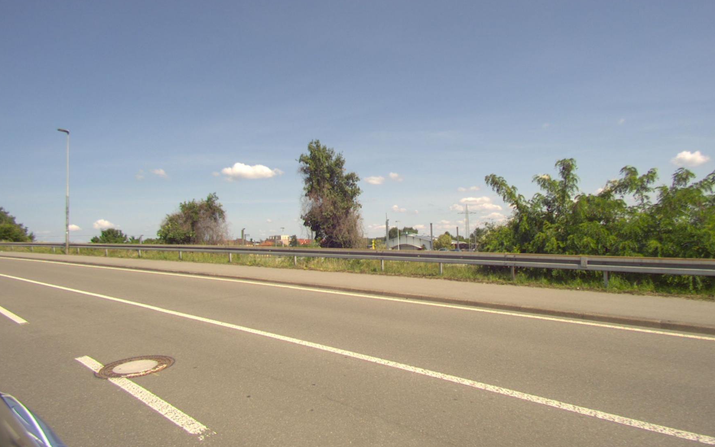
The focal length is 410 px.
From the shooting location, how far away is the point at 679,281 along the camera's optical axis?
8.22 meters

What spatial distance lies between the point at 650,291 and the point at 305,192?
12643 millimetres

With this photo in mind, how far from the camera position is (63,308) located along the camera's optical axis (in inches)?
323

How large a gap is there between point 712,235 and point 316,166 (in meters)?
13.2

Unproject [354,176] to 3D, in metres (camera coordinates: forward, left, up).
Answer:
(17.61, 0.12, 2.00)

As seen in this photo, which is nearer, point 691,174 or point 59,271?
point 691,174

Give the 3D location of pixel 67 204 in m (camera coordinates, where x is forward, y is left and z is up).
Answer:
(26.89, 19.16, 1.20)

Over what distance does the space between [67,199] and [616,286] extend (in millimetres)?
30867

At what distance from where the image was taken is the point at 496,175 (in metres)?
10.8

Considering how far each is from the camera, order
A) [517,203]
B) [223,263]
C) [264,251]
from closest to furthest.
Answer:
[517,203], [264,251], [223,263]

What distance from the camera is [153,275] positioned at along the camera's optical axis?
14425mm

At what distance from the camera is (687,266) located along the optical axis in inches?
307

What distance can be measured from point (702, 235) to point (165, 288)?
1262 cm

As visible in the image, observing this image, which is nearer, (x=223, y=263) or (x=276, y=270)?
(x=276, y=270)

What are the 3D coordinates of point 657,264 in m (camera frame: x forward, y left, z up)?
(8.11, -6.04, -0.80)

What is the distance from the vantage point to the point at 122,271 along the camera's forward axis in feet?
54.1

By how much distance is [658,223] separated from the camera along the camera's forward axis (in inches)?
346

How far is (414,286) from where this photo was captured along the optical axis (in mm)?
9558

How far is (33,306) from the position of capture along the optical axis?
851 centimetres

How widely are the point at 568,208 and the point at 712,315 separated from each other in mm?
4860

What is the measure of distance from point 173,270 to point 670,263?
15.1 metres

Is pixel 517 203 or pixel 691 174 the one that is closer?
pixel 691 174

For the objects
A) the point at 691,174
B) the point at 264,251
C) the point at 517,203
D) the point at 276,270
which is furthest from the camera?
the point at 264,251
